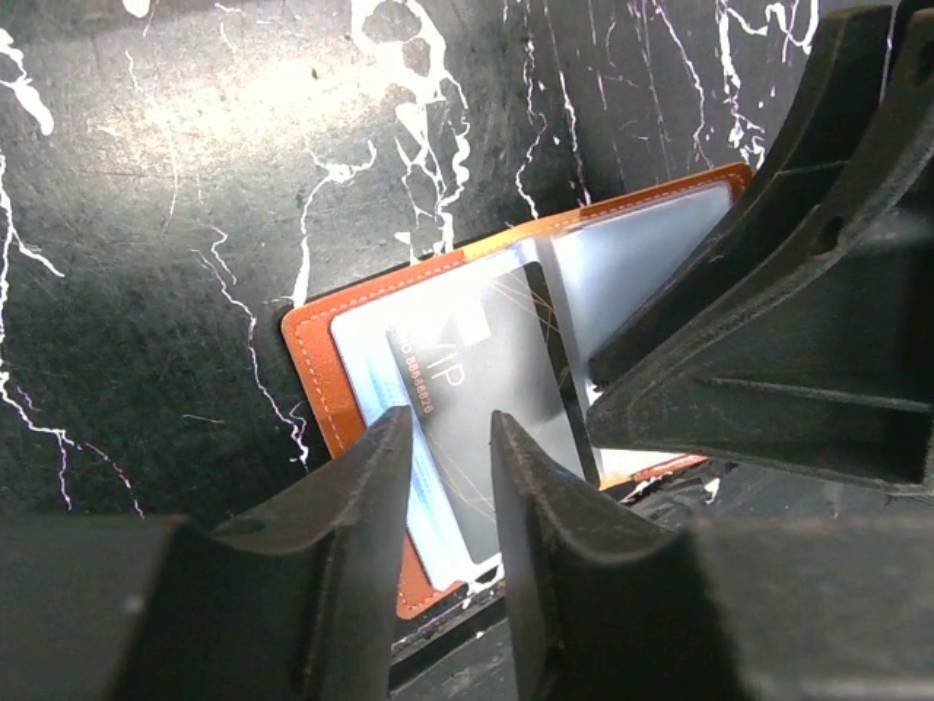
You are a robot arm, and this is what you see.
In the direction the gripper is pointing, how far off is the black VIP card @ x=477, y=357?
Around 3.0 centimeters.
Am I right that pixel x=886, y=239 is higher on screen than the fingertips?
Yes.
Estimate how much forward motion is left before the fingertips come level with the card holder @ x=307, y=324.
Around 2.4 centimeters.
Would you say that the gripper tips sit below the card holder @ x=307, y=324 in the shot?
Yes.
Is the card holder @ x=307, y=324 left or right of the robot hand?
Left.
